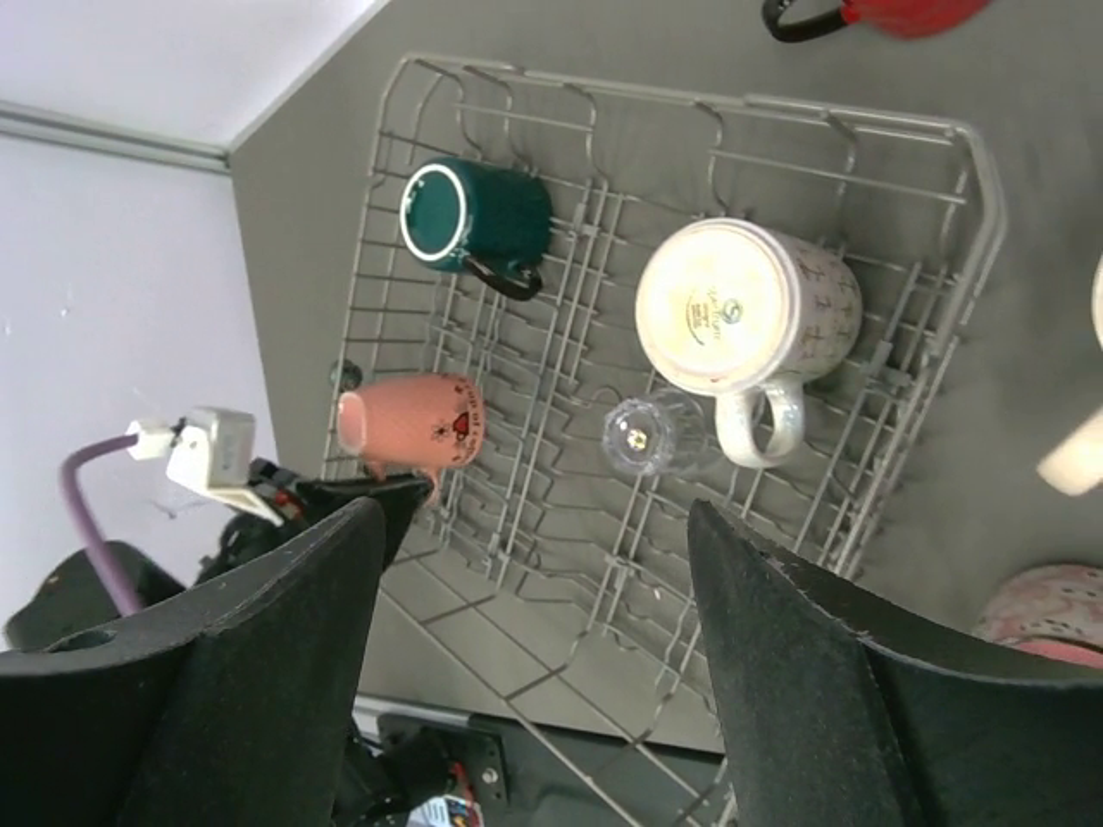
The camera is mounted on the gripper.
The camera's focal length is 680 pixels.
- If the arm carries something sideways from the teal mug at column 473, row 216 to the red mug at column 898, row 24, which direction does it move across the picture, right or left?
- right
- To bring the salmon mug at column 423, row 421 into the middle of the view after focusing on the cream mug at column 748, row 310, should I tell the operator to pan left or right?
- left
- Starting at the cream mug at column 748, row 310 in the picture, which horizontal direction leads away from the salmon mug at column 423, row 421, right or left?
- right
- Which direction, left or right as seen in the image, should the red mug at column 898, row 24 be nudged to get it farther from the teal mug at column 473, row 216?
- right
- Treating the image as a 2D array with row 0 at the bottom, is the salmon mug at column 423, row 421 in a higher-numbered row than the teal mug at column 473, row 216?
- no
